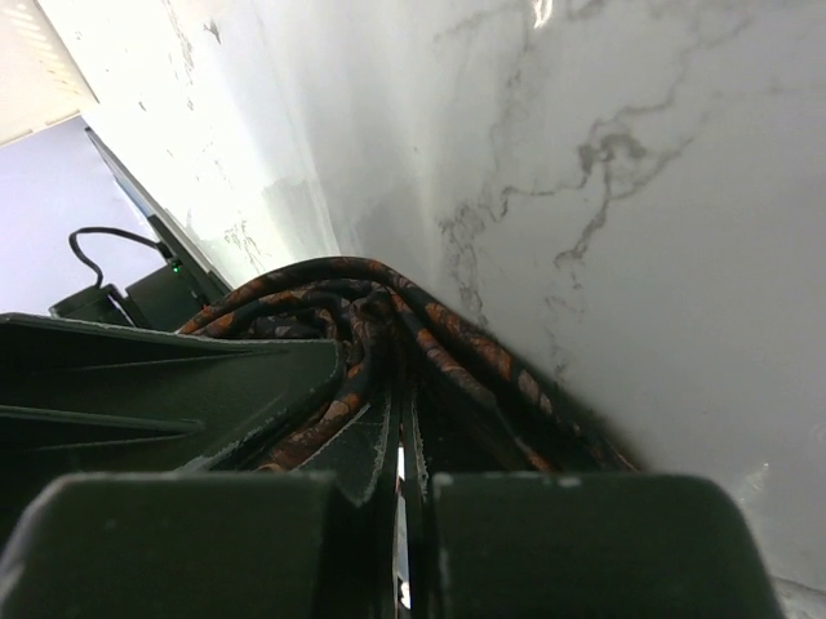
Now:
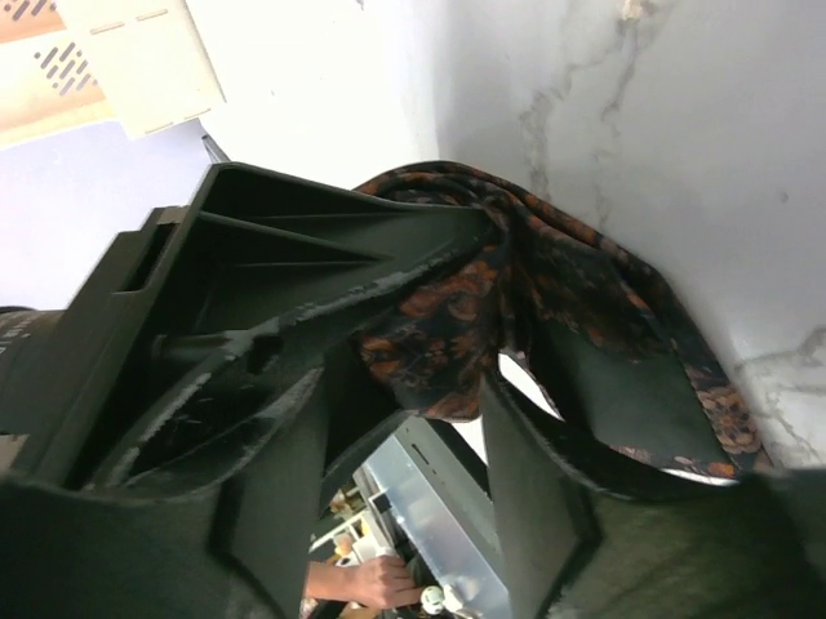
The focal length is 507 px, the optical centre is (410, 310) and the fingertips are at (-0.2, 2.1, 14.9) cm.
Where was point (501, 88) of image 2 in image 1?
[410, 183]
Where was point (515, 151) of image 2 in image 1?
[437, 260]
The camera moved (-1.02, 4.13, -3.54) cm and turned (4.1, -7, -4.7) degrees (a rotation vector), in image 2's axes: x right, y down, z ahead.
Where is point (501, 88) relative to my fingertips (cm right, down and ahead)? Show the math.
Match in image 1: (410, 183)
Lens distortion: small
Without the rotation = (410, 183) rotated by (-4.1, 7, 4.7) degrees = (481, 223)
Shift in y = 223 - 88 = 135 px
Pixels from centre = 223 - 310 = -87 px
Depth = (focal length * move down - pixels from centre * move ahead) / shift = (507 * 4.13 - (-87) * (-3.54)) / 135 = (2093.91 - 307.98) / 135 = 1785.93 / 135 = 13.2 cm
Right of the camera = (x - centre x) * depth / focal length = (501 - 410) * 13.2 / 507 = 2.4 cm
Down from the camera = (y - centre y) * depth / focal length = (88 - 310) * 13.2 / 507 = -5.8 cm
Offset = (right, down, depth) - fingertips = (2.4, -5.8, 13.2) - (-0.2, 2.1, 14.9) = (2.6, -7.9, -1.7) cm
Would the fingertips close on that exact spot? no
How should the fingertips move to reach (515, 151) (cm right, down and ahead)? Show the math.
Match in image 1: (437, 260)
Lens distortion: small
Without the rotation = (437, 260) rotated by (-4.1, 7, 4.7) degrees = (502, 301)
Shift in y = 301 - 151 = 150 px
Pixels from centre = 301 - 310 = -9 px
Depth = (focal length * move down - pixels from centre * move ahead) / shift = (507 * 4.13 - (-9) * (-3.54)) / 150 = (2093.91 - 31.86) / 150 = 2062.05 / 150 = 13.7 cm
Right of the camera = (x - centre x) * depth / focal length = (515 - 410) * 13.7 / 507 = 2.8 cm
Down from the camera = (y - centre y) * depth / focal length = (151 - 310) * 13.7 / 507 = -4.3 cm
Offset = (right, down, depth) - fingertips = (2.8, -4.3, 13.7) - (-0.2, 2.1, 14.9) = (3.0, -6.4, -1.2) cm
Would the fingertips close on that exact spot? no
